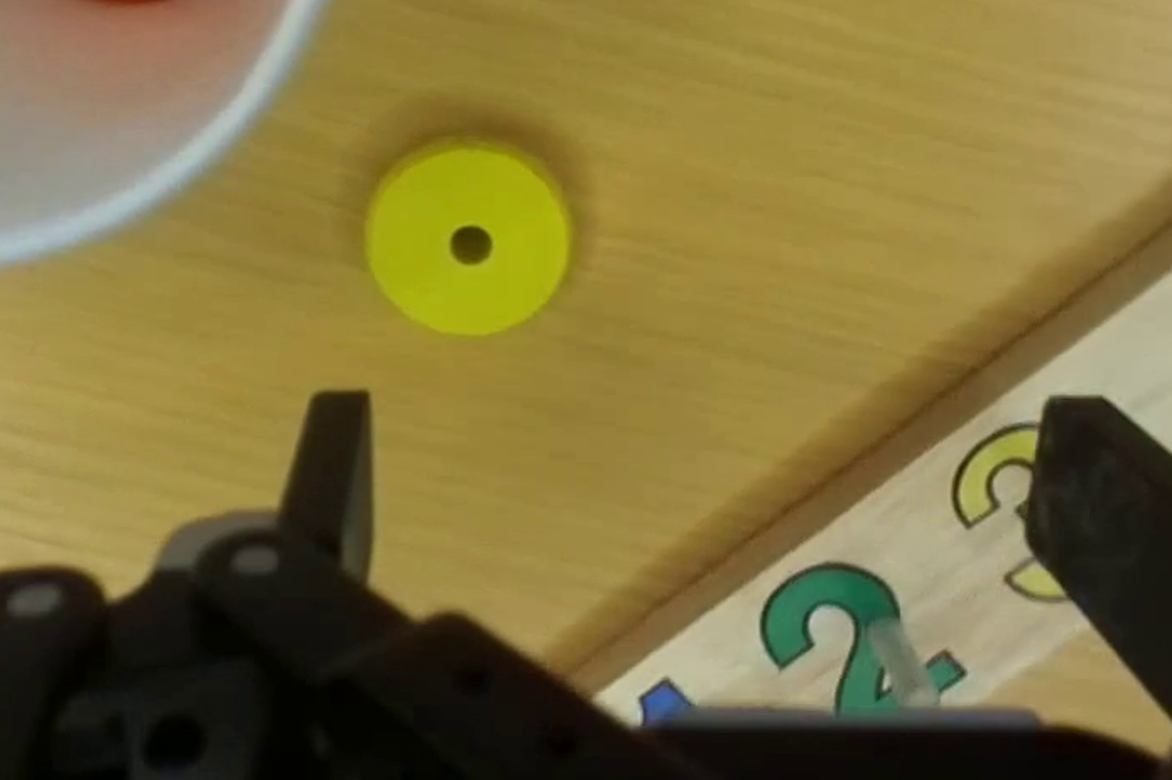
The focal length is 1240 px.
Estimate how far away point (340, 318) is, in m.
0.236
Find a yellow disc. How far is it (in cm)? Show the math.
Pixel: (472, 228)
Edge pixels: (367, 238), (569, 238)
Apparent size = 569 − 367 = 202 px
Real size ≈ 3.6 cm
Distance = focal length × real size ÷ apparent size = 1240 × 3.6 ÷ 202 = 22.1 cm
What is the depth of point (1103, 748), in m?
0.094
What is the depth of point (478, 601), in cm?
25.7
